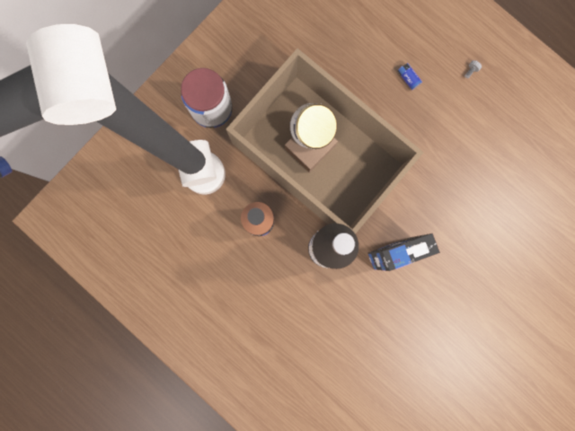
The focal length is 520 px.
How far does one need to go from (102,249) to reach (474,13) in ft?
2.981

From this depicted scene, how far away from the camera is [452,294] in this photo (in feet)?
3.387

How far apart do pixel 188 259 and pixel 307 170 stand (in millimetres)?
300

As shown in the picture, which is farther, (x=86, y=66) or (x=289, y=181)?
(x=289, y=181)

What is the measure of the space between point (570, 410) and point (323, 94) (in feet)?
2.590

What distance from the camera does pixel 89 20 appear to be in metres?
1.242

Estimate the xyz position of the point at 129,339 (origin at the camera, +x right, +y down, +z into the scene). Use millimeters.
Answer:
(-581, 458, 1904)

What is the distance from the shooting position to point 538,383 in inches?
40.10

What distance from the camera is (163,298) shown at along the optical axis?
1.029 m

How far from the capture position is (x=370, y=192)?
3.433ft

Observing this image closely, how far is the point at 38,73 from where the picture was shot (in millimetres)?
443

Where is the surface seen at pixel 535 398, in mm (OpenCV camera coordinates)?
(488, 359, 1016)

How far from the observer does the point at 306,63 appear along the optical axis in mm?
954

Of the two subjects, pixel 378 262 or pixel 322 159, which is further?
pixel 322 159

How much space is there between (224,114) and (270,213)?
0.221 metres

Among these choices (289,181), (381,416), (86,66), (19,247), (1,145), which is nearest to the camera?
(86,66)

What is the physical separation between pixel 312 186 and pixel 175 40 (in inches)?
35.40

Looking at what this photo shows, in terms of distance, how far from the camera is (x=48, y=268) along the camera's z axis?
1925 mm

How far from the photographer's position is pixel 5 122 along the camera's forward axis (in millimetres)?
497

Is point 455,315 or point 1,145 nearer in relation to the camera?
point 455,315

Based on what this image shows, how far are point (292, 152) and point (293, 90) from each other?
5.66 inches

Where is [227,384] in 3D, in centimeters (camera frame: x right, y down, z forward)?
(-11.7, 33.2, 101.5)

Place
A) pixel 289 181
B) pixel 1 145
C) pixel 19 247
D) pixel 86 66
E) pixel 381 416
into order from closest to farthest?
pixel 86 66
pixel 289 181
pixel 381 416
pixel 1 145
pixel 19 247
